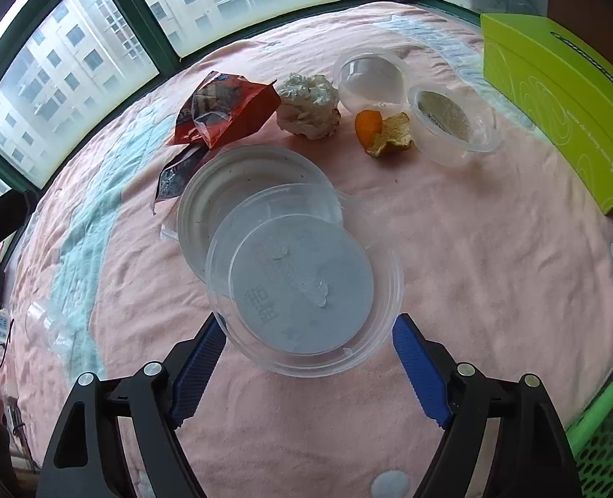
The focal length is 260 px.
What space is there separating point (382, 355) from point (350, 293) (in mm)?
37

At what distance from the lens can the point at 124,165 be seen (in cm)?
29.6

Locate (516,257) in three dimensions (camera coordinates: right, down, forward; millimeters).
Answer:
(129, 6, 119)

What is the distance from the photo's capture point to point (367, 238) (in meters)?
0.152

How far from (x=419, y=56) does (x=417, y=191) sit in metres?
0.229

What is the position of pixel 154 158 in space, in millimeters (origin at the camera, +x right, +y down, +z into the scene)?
(-193, -115, 271)

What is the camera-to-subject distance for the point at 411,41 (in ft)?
0.848

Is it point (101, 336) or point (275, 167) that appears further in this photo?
point (101, 336)

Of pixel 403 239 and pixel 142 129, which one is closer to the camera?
pixel 403 239

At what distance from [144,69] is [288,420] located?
706 mm

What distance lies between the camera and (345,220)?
15.6 centimetres

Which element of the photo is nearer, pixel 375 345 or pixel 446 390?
pixel 446 390

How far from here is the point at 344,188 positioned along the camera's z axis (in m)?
0.173

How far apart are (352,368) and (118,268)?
0.231m

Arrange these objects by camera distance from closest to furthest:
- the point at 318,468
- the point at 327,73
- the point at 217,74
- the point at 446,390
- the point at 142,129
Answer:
the point at 446,390 < the point at 318,468 < the point at 217,74 < the point at 327,73 < the point at 142,129

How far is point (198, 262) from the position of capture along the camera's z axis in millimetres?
133

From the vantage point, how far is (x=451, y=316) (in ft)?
0.392

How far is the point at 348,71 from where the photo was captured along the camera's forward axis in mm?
167

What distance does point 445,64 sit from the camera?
21.7cm

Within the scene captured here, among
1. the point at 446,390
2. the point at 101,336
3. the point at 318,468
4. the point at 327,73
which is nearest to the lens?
the point at 446,390

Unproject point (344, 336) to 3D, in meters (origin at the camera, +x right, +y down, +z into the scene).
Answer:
(0.019, 0.044, 0.124)

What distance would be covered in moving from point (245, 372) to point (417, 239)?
12.9cm

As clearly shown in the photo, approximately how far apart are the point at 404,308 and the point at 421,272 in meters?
0.023
